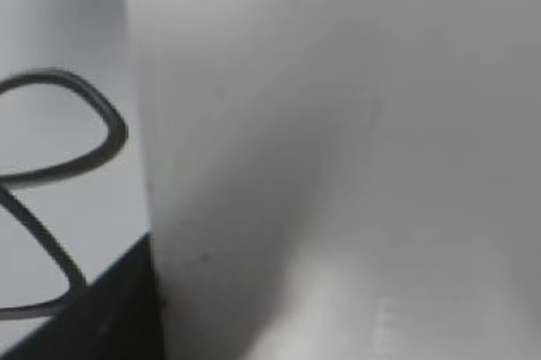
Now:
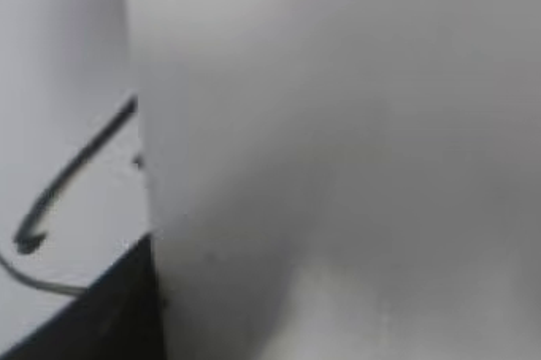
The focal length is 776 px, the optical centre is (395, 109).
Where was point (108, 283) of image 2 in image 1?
on the gripper
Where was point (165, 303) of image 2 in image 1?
on the gripper
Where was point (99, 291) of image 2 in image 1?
on the gripper
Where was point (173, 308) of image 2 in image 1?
on the gripper
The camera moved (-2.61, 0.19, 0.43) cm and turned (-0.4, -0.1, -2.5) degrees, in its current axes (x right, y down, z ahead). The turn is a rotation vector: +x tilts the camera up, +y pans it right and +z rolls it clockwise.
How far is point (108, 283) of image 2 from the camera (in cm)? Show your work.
Same point in image 1: it moves with the camera, so can't triangulate
Estimated depth ≈ 9.7 cm
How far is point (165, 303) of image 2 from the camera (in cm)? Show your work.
Same point in image 1: it moves with the camera, so can't triangulate
Estimated depth ≈ 10.0 cm
